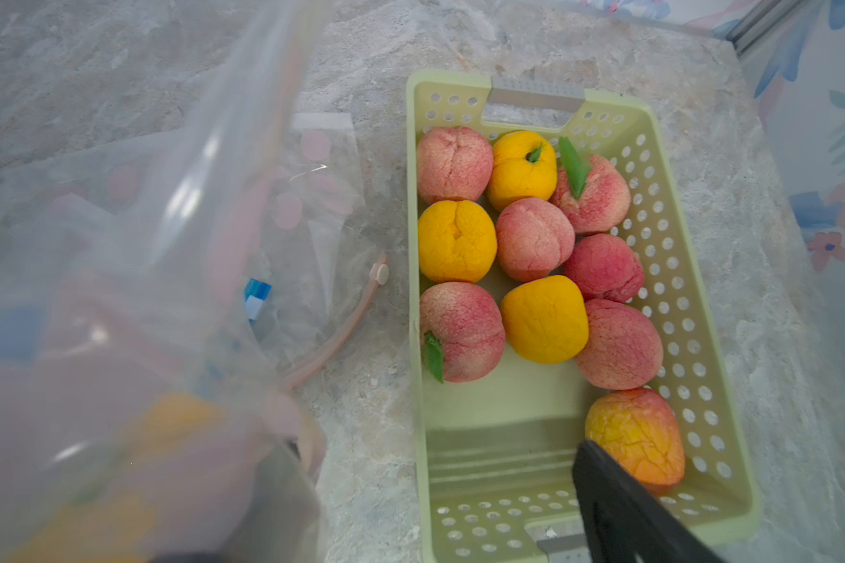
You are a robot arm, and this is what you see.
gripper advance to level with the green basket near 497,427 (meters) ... 0.121
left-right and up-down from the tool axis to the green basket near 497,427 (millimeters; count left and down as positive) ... (-45, 133)
